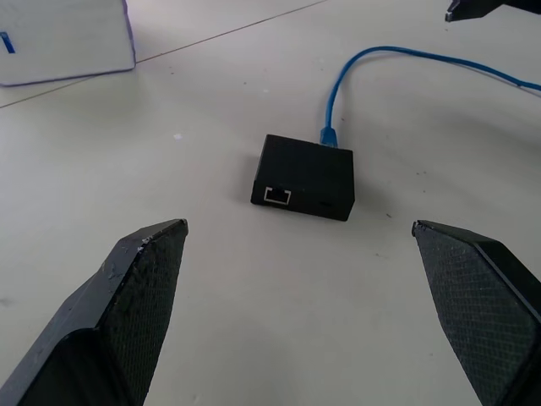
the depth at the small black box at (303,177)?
It's about 18.0 cm away.
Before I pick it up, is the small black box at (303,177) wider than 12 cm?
No.
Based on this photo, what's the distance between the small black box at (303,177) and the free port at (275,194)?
Close to 1.8 cm.
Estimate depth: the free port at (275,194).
Depth: 18.0 cm.
